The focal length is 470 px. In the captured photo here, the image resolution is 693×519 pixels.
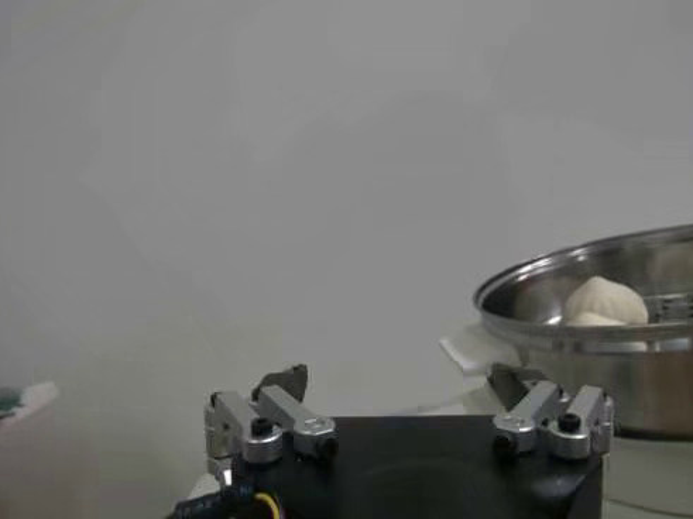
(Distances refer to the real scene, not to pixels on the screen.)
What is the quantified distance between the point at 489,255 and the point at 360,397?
28.6 cm

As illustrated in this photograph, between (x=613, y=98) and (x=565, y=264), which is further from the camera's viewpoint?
(x=613, y=98)

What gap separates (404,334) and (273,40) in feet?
1.481

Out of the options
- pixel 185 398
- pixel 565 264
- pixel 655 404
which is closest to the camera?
pixel 655 404

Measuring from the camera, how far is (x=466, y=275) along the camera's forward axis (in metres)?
0.676

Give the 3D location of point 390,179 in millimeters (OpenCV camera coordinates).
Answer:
(63, -112, 657)

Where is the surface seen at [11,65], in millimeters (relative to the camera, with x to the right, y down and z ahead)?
(-440, -256, 639)

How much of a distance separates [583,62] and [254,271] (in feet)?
1.818

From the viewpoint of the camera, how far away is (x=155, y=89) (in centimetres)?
64.2

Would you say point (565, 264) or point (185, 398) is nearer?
point (565, 264)

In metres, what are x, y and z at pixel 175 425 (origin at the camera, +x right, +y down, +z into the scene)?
(-0.254, 0.248, 0.705)

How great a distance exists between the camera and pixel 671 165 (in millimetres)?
655

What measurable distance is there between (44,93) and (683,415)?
78.0cm

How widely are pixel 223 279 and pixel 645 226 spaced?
24.81 inches

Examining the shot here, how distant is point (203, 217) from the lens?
2.177 ft

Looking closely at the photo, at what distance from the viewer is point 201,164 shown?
0.654 m

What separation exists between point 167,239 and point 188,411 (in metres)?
0.257

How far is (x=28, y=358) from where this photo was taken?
27.22 inches

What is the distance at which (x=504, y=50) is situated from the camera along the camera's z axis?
2.080ft

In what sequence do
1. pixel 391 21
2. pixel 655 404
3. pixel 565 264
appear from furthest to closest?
pixel 391 21 > pixel 565 264 > pixel 655 404

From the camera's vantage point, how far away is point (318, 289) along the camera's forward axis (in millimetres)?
677

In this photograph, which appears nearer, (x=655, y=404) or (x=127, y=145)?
(x=655, y=404)

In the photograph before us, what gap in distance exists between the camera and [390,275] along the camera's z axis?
26.59 inches
